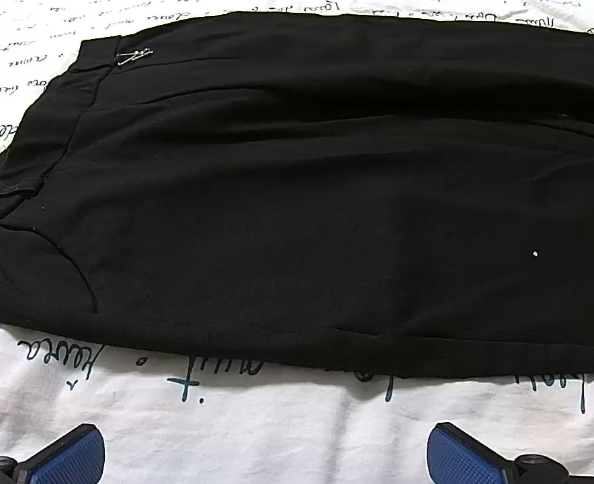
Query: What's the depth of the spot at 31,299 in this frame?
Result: 7.9 inches
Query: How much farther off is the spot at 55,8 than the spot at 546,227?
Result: 14.2 inches
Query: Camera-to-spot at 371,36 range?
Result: 15.7 inches
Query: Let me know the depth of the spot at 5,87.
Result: 15.9 inches
